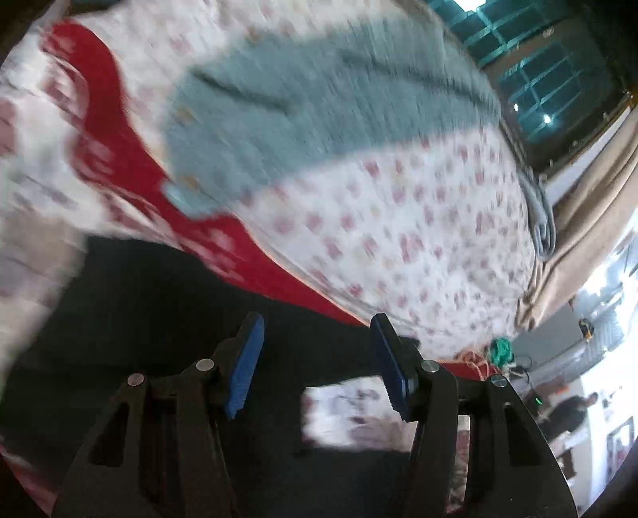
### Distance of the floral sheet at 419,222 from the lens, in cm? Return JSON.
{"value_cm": 47.8}

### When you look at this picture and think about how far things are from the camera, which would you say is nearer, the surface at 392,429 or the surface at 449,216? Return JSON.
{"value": "surface at 392,429"}

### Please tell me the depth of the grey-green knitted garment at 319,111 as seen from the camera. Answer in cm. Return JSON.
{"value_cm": 34.8}

